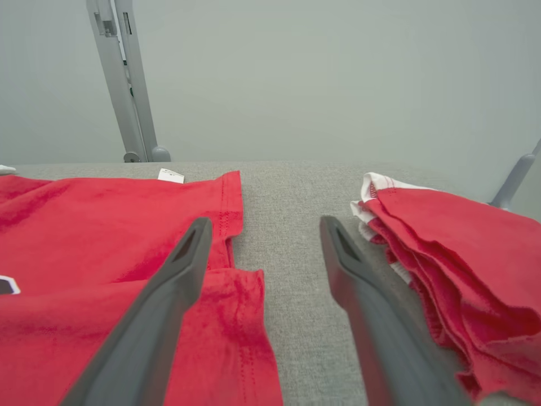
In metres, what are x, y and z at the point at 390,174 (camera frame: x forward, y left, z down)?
(0.353, -0.149, -0.035)

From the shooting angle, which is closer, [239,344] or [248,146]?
[239,344]

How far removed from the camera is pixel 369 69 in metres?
0.579

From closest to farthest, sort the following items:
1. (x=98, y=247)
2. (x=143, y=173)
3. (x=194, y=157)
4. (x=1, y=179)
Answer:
(x=98, y=247)
(x=1, y=179)
(x=143, y=173)
(x=194, y=157)

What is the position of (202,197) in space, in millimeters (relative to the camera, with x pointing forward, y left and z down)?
(239, 59, -5)

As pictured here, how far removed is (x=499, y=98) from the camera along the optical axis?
0.642 m

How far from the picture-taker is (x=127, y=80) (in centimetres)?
53.6

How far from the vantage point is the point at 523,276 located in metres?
0.161

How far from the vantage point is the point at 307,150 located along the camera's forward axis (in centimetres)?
67.6

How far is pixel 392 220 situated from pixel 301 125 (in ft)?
1.594

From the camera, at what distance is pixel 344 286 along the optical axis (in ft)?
0.272

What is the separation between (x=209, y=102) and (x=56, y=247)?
46.7 centimetres

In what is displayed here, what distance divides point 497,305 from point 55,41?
2.284 feet

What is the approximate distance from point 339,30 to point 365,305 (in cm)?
59.0

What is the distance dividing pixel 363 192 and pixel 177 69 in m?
0.485

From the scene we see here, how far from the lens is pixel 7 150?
0.576 m

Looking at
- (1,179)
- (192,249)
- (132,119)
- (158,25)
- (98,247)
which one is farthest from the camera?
(132,119)

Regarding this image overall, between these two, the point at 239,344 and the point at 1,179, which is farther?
the point at 1,179

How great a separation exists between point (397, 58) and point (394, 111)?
4.49 inches

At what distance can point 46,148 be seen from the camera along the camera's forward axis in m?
0.583

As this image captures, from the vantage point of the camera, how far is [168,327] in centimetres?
6.7

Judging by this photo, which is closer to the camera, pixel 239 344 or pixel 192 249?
pixel 192 249

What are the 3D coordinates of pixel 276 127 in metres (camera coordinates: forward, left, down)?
(0.634, -0.013, -0.171)
